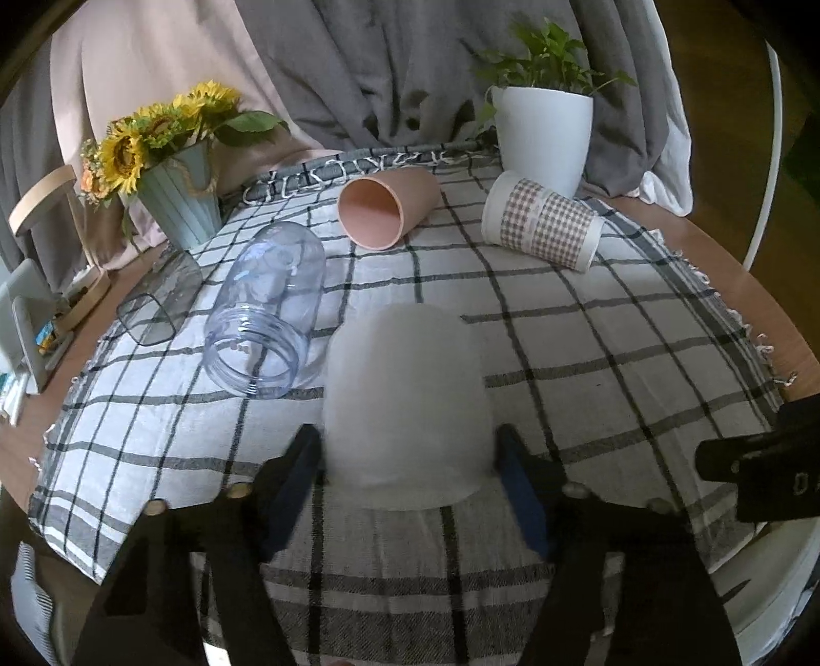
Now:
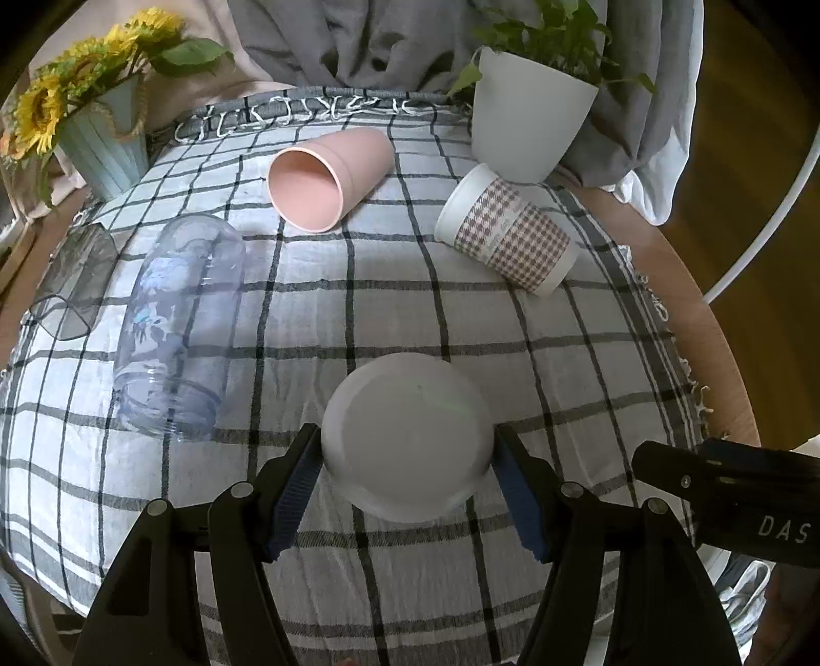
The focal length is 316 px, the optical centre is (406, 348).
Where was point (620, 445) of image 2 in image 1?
[689, 381]
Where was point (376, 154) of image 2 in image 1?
[426, 187]
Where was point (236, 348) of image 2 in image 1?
[317, 330]
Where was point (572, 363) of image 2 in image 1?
[624, 317]
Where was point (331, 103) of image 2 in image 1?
[379, 161]
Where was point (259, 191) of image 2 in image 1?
[330, 229]
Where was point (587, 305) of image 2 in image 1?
[628, 276]
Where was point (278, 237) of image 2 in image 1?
[351, 255]
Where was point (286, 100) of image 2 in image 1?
[339, 162]
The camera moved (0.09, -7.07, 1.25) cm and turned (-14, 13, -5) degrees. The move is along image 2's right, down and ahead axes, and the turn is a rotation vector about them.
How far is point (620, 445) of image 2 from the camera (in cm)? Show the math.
Same point in image 1: (689, 381)
Lens distortion: too large to triangulate
Depth ≈ 17.1 cm
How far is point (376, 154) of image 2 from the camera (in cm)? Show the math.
Same point in image 1: (426, 187)
Lens distortion: too large to triangulate
Depth ≈ 23.1 cm
